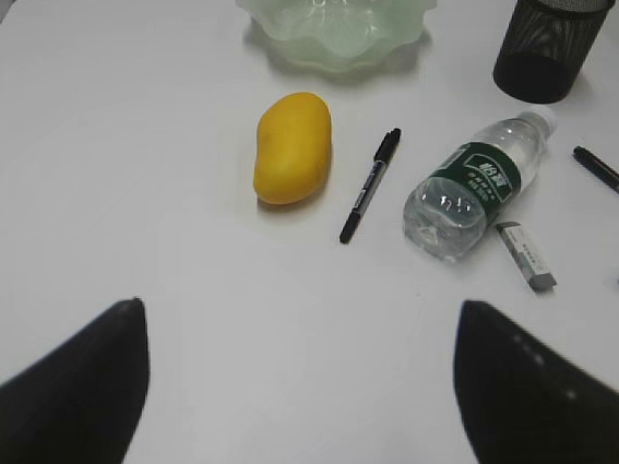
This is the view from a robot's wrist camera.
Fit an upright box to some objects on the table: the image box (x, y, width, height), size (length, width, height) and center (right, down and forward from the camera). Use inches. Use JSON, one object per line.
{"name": "plastic water bottle", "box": [404, 106, 153, 155], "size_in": [7.1, 2.1, 2.3], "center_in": [6.0, -1.9, 17.5]}
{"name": "yellow mango", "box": [253, 93, 79, 112], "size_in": [3.8, 2.4, 2.0], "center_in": [-0.5, -2.5, 17.7]}

